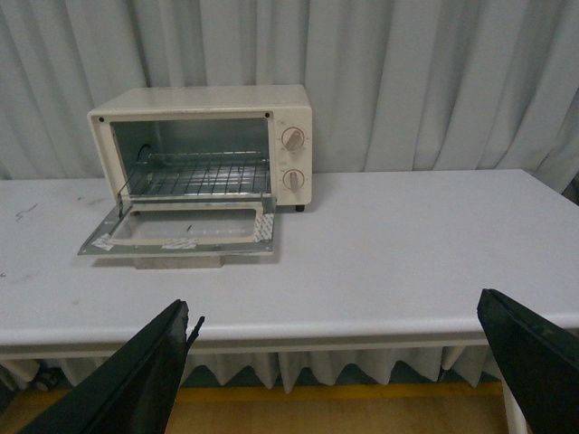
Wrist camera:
**How much larger is the depth of point [83, 209] than that of point [542, 247]? Reply in plain English.**
I'd say 122 mm.

**How much larger is the depth of point [365, 372] than that of point [227, 321]? Reply in plain English.**
I'd say 545 mm.

**How much larger is the depth of point [540, 146] than that of point [72, 392]? Reply in plain English.**
I'd say 711 mm.

**how about point [444, 234], is it farther than 400 mm from the camera**
Yes.

